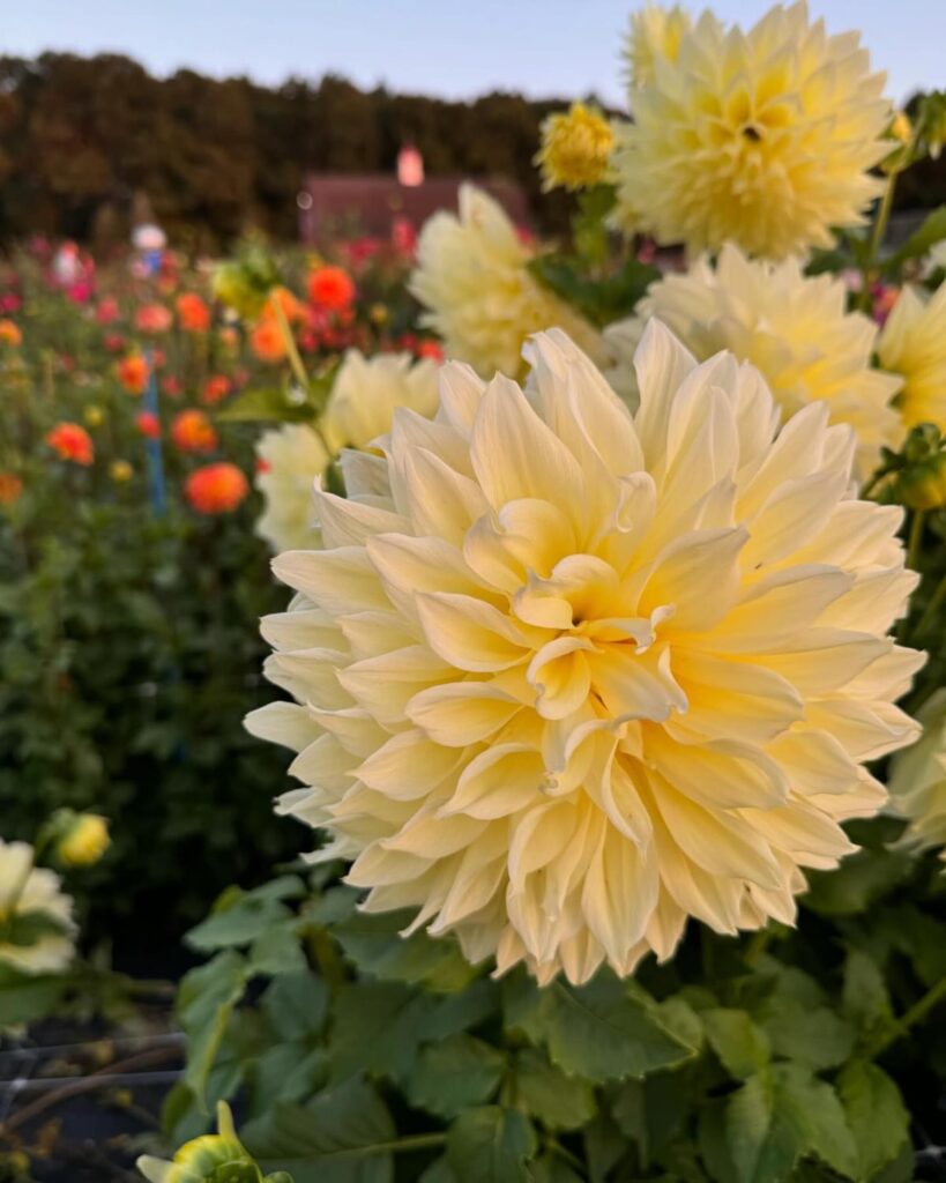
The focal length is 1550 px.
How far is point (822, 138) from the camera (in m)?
0.767
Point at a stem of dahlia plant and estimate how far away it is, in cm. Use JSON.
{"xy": [298, 370], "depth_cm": 84.4}
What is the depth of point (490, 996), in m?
0.741
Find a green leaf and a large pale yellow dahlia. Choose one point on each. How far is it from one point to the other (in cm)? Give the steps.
Green leaf: pixel (596, 1027), depth ~ 69.2 cm
Large pale yellow dahlia: pixel (595, 657), depth ~ 59.9 cm
Gap in the image plane ~ 16.9 cm
Depth gap = 69.2 - 59.9 = 9.3 cm
Straight-line distance = sqrt(gap in the image plane**2 + depth gap**2) = sqrt(16.9**2 + 9.3**2) = 19.3 cm
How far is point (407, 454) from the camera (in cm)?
56.6
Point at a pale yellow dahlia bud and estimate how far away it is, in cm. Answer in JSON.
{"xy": [575, 148], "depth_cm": 84.2}
